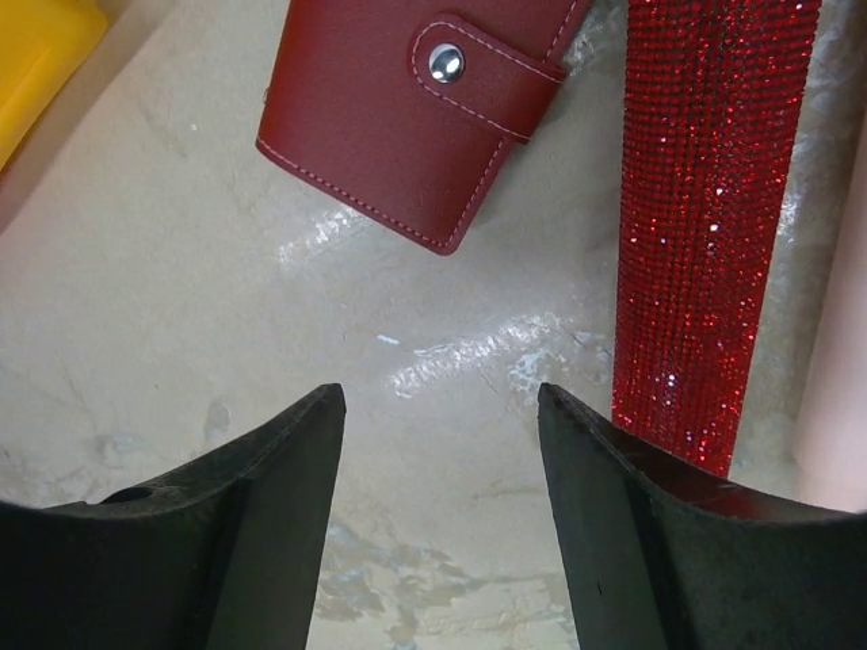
(1) If this image were rotated 180 degrees, which side of the gripper would the red glittery microphone be on, right or left?
Solution: left
(2) If one person said the red glittery microphone is left of the wallet and another said the wallet is left of the red glittery microphone, which claim would be wrong, the second claim or the first claim?
Solution: the first claim
(3) With x increasing to the right across the image, is the x-coordinate of the pale pink tube less than that of the wallet?
Solution: no
(4) If you swept your gaze across the photo from one side edge to the other, which edge, right or left, should you start from to reach the pale pink tube as early as possible?
Solution: right
